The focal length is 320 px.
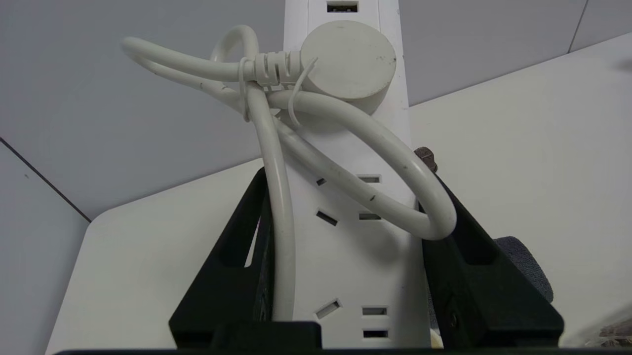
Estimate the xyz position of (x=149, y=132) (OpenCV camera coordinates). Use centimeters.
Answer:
(-21.7, -6.1, 41.4)

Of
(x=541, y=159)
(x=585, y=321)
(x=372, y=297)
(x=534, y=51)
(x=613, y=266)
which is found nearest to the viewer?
(x=372, y=297)

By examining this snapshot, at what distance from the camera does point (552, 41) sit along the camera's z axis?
0.512 metres

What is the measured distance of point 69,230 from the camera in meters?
0.430

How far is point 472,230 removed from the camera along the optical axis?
95 mm

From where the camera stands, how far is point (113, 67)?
0.352m

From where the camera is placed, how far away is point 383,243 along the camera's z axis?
0.372 ft

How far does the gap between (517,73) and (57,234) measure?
718 mm

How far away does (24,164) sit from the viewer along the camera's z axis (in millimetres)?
390

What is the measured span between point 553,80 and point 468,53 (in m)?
0.141

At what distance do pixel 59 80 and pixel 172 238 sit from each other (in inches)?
8.59

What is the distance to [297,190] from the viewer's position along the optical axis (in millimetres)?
120

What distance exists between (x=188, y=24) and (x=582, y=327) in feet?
1.516

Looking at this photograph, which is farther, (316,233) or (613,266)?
(613,266)

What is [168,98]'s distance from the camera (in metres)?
0.393

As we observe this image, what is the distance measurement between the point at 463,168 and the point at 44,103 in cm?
49.7

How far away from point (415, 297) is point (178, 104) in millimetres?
384

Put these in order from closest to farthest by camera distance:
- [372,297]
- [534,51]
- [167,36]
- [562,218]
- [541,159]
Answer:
[372,297] < [562,218] < [167,36] < [541,159] < [534,51]

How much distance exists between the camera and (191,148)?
1.470ft

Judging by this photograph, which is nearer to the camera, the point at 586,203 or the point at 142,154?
the point at 586,203

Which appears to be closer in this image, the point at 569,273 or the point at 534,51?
the point at 569,273

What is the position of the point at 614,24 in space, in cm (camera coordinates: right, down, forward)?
(49.7, -25.7, 52.6)

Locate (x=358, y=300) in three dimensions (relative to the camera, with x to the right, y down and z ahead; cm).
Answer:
(1.5, 4.1, 10.8)
